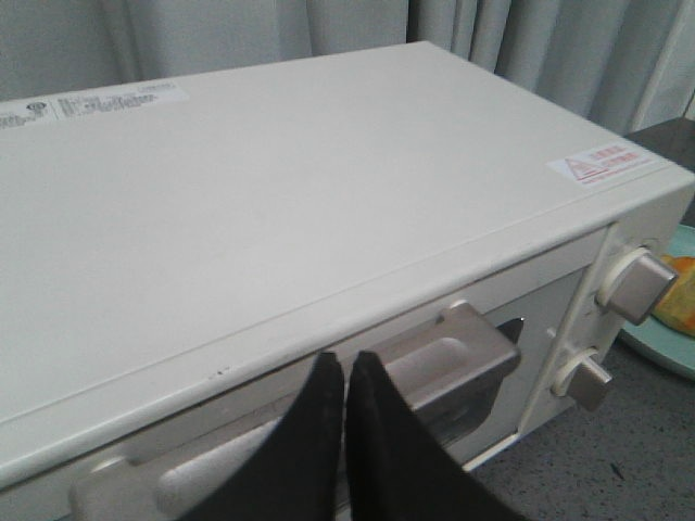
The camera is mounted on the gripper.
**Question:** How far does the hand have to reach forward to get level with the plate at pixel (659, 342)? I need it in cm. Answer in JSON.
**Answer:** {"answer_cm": 27.6}

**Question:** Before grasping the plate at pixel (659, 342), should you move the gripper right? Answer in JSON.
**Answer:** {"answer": true}

